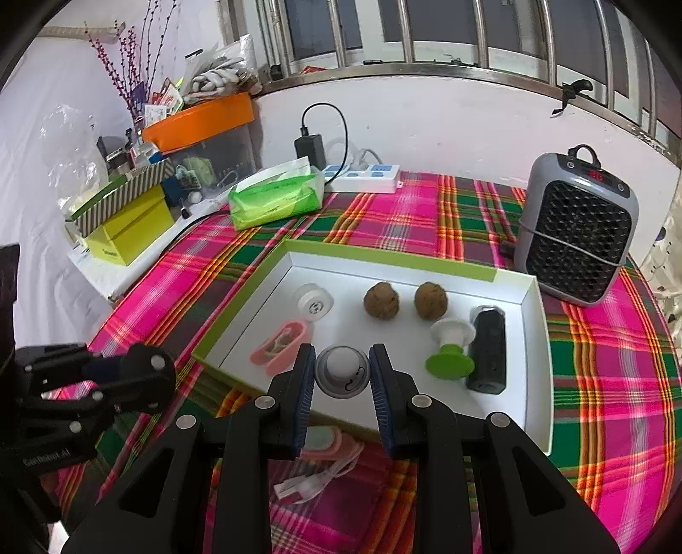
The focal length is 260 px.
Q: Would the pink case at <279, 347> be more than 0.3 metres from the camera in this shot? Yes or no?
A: no
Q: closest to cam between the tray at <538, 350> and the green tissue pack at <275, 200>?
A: The tray is closer to the camera.
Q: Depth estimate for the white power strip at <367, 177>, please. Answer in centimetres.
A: Depth: 38.6 centimetres.
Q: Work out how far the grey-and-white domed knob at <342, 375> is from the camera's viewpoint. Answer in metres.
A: Roughly 0.097 metres.
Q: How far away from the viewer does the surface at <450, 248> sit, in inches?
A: Looks like 10.6 inches.
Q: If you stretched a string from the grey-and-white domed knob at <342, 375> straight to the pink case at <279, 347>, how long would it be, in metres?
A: Around 0.101 metres.
